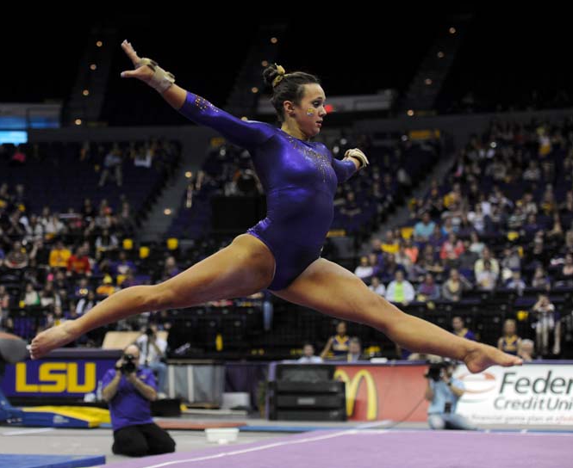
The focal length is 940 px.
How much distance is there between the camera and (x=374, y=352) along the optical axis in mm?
14759

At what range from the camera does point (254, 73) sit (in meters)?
28.2

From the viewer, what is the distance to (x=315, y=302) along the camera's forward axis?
15.2 ft

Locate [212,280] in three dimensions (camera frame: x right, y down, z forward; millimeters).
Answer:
(-347, 220, 4383)

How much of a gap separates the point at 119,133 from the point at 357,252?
9.78 m

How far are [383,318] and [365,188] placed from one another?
16526 millimetres

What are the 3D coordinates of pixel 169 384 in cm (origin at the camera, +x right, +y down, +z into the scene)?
(-182, 235, 1454)

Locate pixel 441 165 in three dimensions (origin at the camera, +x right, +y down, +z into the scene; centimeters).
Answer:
(368, -163, 2225)

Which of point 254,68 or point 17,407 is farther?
point 254,68

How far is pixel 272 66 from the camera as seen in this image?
16.4 feet

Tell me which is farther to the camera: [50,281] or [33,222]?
[33,222]

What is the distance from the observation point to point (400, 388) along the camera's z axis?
513 inches

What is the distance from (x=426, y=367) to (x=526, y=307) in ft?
7.67

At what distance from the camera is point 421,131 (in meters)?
23.4

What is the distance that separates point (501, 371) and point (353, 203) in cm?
861

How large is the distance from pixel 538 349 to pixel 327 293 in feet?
31.6

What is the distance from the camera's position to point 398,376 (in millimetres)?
13040

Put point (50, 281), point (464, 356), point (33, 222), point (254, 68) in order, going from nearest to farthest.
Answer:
point (464, 356) → point (50, 281) → point (33, 222) → point (254, 68)

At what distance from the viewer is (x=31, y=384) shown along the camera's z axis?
1407cm

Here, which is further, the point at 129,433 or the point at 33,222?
the point at 33,222

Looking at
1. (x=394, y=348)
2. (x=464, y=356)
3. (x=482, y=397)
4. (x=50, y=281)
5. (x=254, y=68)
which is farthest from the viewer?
(x=254, y=68)

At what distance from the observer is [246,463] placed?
5.26 meters

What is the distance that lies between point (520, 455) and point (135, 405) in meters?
5.12
